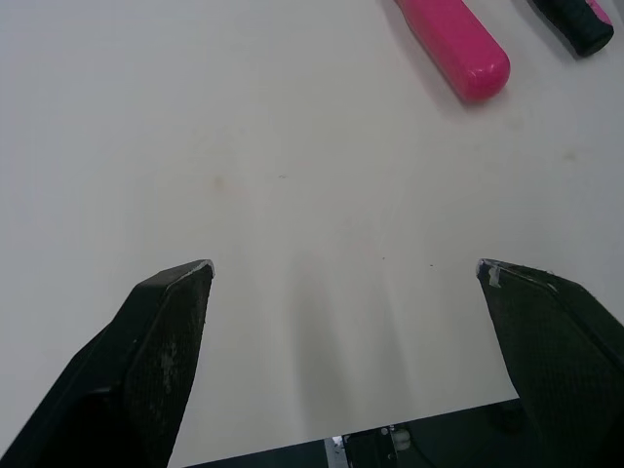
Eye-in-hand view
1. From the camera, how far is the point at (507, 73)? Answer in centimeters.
Its depth is about 17.1 centimeters.
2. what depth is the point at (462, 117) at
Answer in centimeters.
I'd say 18.5 centimeters.
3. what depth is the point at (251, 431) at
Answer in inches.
Somewhere near 6.4 inches.
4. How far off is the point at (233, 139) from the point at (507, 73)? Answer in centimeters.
My estimate is 13.3 centimeters.
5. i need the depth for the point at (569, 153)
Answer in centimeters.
Somewhere near 17.3 centimeters.
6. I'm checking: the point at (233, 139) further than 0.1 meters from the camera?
Yep.
